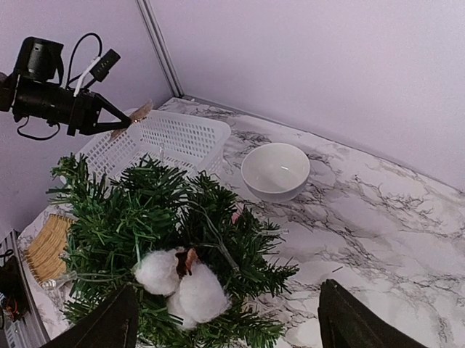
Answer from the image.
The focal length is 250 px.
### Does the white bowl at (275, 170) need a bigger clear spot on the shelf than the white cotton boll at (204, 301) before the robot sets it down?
yes

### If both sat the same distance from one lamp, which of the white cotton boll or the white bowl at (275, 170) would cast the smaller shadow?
the white cotton boll

